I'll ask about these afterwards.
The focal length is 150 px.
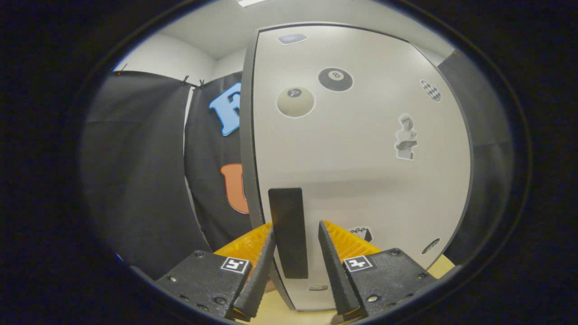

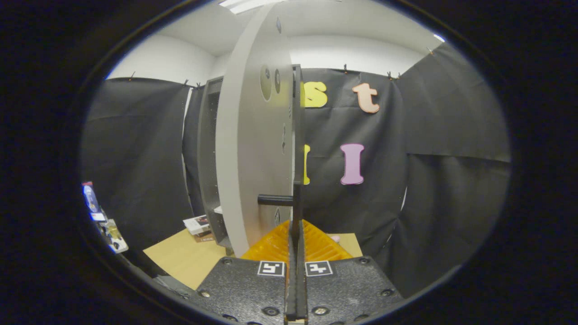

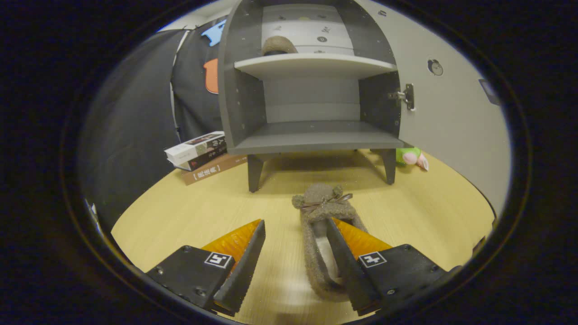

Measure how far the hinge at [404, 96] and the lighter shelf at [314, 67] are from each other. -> Approx. 0.227 m.
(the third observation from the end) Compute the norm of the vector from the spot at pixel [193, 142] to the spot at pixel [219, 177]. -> Approx. 0.374 m.
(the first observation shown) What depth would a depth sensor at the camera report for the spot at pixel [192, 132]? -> Approx. 0.853 m.
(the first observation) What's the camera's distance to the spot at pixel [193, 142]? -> Approx. 0.852 m.
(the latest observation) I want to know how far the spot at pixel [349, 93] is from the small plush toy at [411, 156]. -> Approx. 0.334 m.
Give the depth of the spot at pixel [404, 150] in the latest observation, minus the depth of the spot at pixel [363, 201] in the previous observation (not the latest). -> -0.578 m.
